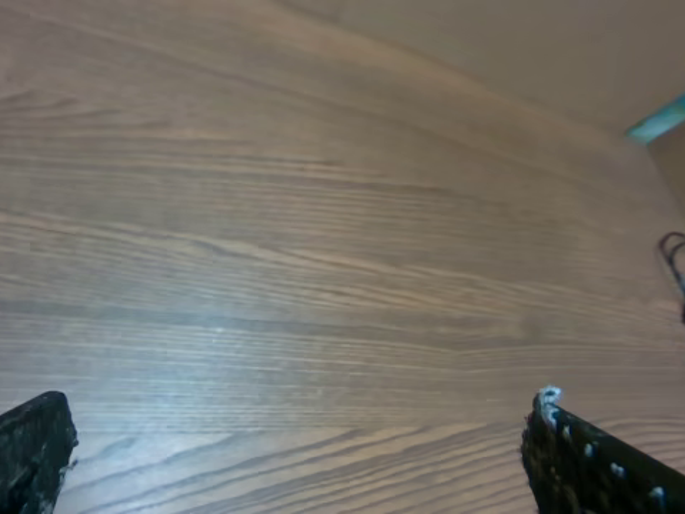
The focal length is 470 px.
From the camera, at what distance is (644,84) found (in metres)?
0.860

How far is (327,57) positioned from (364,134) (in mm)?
124

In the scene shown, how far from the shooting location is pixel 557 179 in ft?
2.476

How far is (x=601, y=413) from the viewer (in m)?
0.557

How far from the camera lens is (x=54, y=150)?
1.191 ft

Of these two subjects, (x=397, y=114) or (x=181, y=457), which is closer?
(x=181, y=457)

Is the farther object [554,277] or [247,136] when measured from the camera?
[554,277]

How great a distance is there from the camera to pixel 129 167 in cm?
39.1

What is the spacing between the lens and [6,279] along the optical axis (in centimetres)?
30.4

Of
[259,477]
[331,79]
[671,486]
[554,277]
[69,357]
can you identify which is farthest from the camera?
[554,277]

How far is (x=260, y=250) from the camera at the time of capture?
0.421m

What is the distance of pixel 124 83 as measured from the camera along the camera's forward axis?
16.81 inches

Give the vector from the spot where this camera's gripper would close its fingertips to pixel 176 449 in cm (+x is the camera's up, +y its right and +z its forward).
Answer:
(-10.0, -10.8, 22.0)

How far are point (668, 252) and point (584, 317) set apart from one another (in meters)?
0.332

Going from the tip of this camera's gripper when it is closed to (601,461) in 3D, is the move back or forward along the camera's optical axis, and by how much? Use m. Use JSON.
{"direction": "back", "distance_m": 0.019}

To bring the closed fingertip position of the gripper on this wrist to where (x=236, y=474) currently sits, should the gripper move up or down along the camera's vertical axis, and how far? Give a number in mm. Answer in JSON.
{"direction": "down", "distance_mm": 122}

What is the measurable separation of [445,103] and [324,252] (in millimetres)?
367

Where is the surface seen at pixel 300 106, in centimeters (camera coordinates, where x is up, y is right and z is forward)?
(17.4, -5.0, 53.5)

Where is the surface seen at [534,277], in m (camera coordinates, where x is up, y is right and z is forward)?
(-0.026, 0.242, 0.608)

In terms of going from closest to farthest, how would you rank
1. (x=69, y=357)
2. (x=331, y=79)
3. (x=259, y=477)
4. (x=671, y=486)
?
(x=671, y=486) → (x=69, y=357) → (x=259, y=477) → (x=331, y=79)

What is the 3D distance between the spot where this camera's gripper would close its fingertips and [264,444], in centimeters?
27.9

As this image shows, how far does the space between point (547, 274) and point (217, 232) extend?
1.437ft

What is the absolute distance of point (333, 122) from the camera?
0.551m

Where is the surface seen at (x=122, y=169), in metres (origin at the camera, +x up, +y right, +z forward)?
(0.076, -0.191, 0.386)

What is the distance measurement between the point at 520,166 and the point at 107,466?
65.9 cm

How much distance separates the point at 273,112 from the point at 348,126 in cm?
10.0

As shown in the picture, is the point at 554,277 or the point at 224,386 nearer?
the point at 224,386
